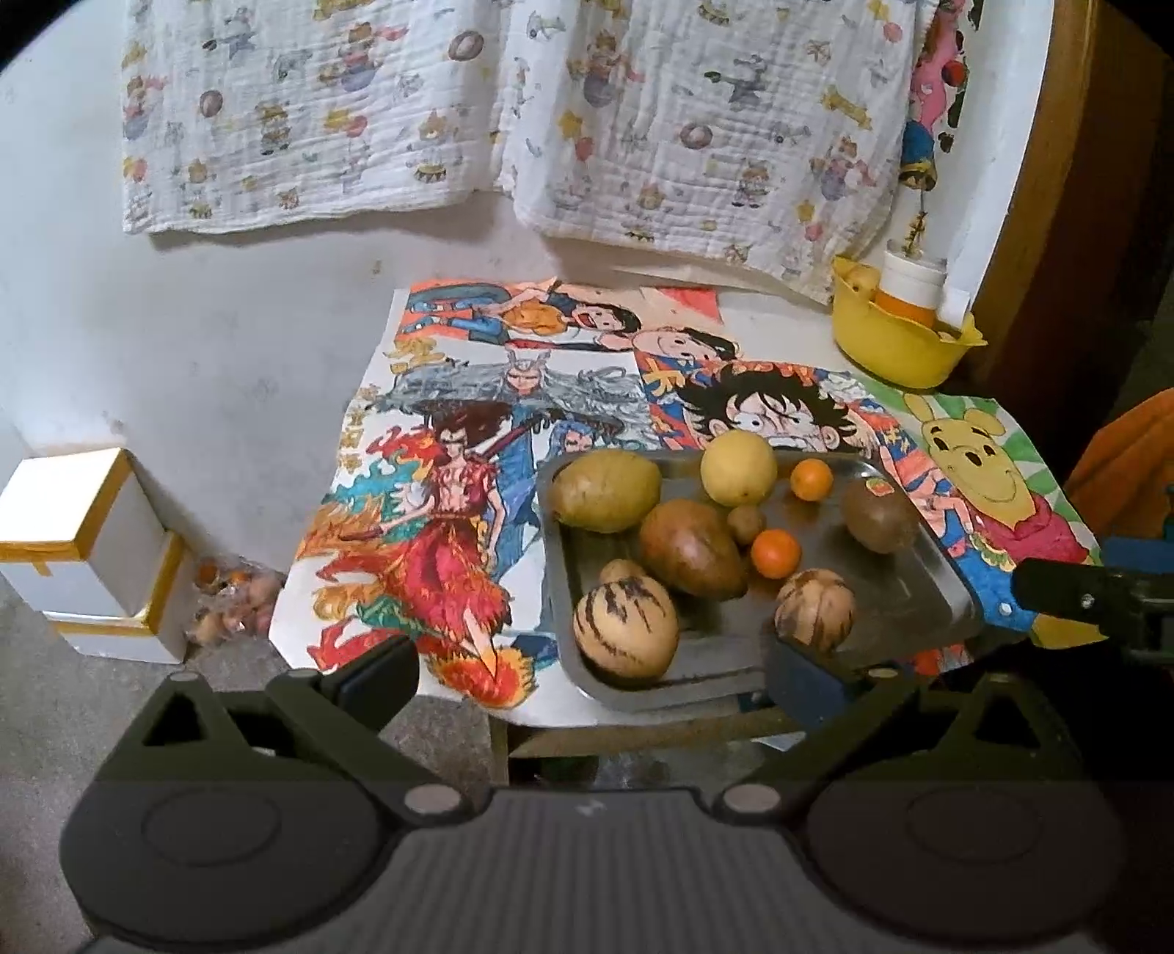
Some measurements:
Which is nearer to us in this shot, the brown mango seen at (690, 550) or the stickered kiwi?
The brown mango.
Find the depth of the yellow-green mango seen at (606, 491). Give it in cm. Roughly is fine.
33 cm.
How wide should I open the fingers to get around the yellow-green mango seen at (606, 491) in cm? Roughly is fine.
7 cm.
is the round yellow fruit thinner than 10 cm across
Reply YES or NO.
YES.
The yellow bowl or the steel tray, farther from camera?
The yellow bowl.
